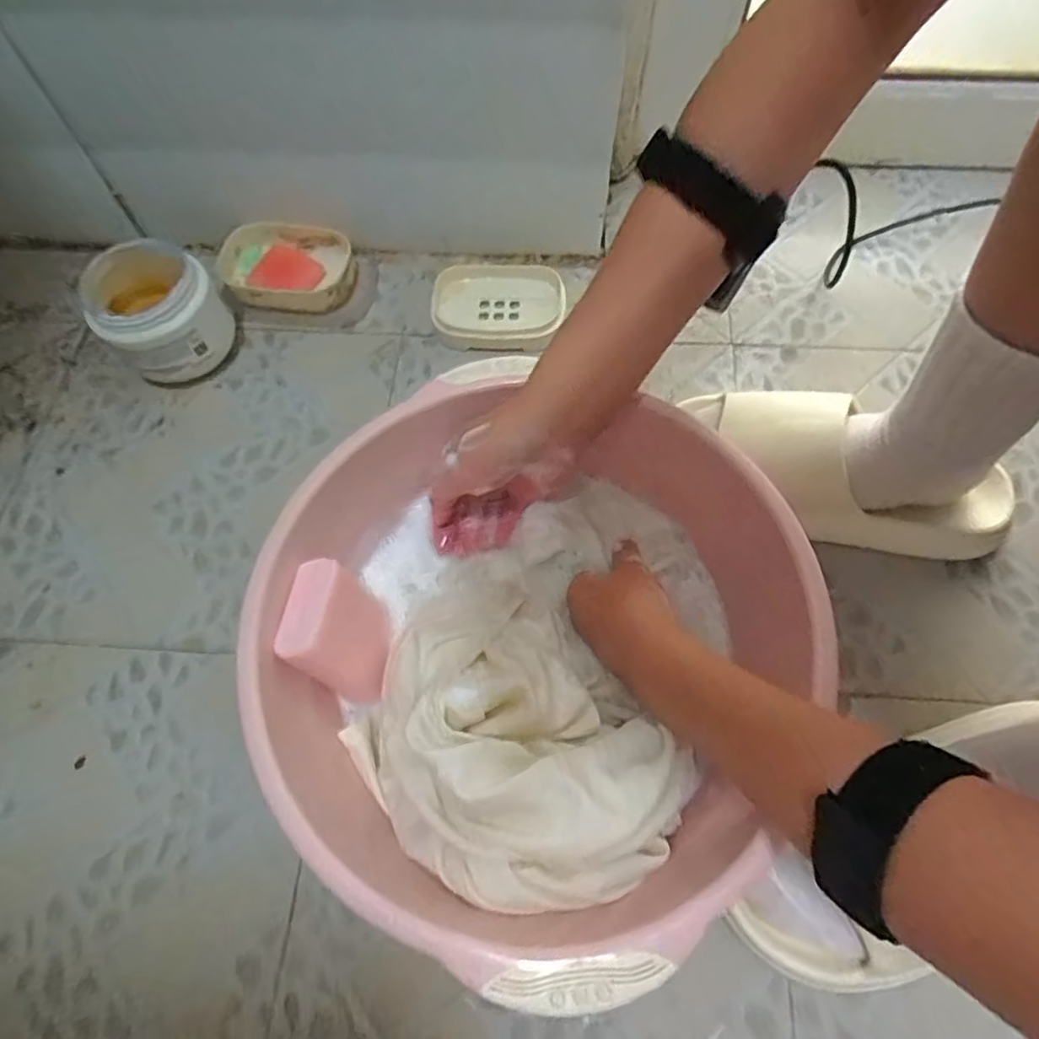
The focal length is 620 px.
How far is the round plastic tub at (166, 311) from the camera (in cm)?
53.0
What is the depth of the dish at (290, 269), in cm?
59.2
